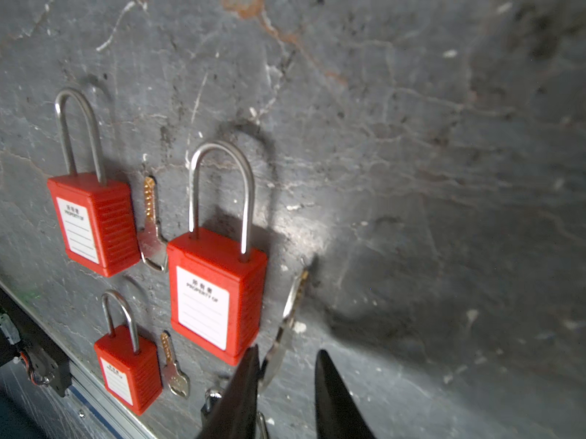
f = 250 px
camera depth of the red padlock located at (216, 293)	0.098 m
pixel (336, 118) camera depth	0.079 m
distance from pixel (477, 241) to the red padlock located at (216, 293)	0.090 m
